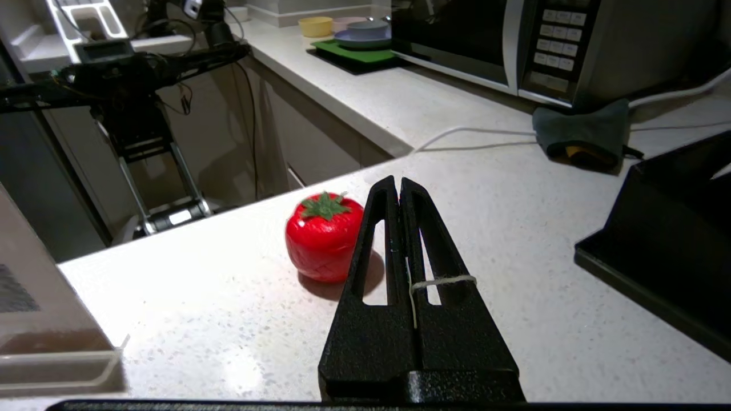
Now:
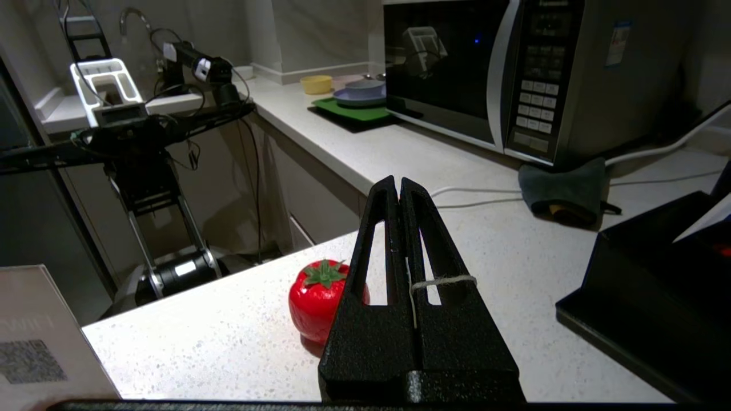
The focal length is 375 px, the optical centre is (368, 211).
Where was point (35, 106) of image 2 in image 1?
[12, 42]
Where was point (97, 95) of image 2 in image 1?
[78, 30]
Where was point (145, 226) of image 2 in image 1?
[137, 174]
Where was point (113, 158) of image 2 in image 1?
[100, 100]
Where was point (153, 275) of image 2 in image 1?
[147, 224]
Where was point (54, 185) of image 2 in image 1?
[40, 130]
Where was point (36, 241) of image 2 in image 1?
[26, 189]
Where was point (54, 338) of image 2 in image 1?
[19, 262]
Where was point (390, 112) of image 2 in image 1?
[396, 53]
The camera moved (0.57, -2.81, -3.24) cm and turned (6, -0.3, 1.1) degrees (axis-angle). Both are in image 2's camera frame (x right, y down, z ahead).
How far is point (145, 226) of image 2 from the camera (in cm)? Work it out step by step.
In image 1: (137, 174)
Lens distortion: small
Without the rotation = (137, 174) rotated by (-6, 0.3, -1.1) degrees = (140, 218)
Parallax in y = 218 - 226 = -8 px, too small to triangulate
Estimated depth: about 151.7 cm
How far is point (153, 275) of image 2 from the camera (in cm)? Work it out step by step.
In image 1: (147, 224)
Lens distortion: small
Without the rotation = (147, 224) rotated by (-6, 0.3, -1.1) degrees = (148, 268)
Parallax in y = 268 - 275 = -7 px, too small to triangulate
Estimated depth: about 105.5 cm
